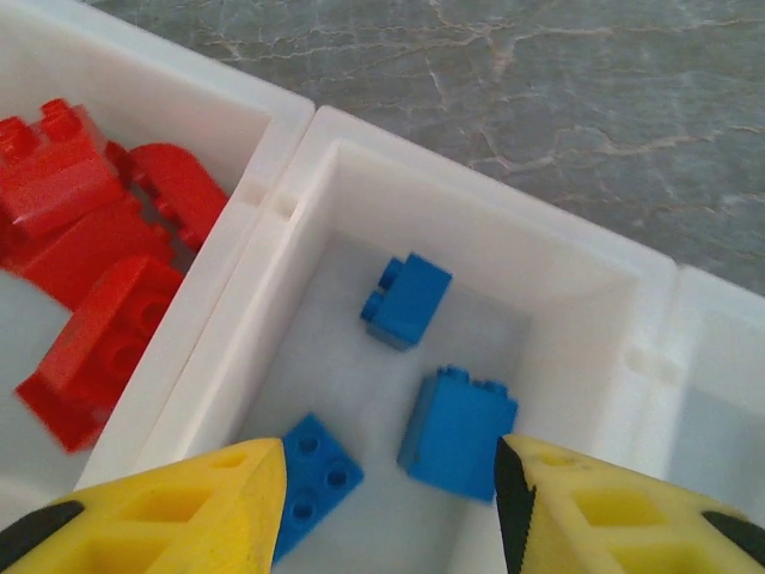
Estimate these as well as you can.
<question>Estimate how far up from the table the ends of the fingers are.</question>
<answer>The tips are 10.9 centimeters up.</answer>
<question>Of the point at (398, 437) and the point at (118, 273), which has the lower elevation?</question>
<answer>The point at (398, 437) is lower.</answer>
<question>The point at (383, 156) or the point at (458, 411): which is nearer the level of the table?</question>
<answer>The point at (458, 411) is lower.</answer>
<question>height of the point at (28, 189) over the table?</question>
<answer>Its height is 6.0 centimeters.</answer>
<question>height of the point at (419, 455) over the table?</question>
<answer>It's 3.8 centimeters up.</answer>
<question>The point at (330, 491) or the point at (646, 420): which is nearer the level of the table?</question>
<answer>The point at (330, 491) is lower.</answer>
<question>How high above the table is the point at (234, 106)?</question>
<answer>It's 7.7 centimeters up.</answer>
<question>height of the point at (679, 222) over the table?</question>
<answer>It's 0.0 centimeters up.</answer>
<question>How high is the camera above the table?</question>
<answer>The camera is at 20.7 centimeters.</answer>
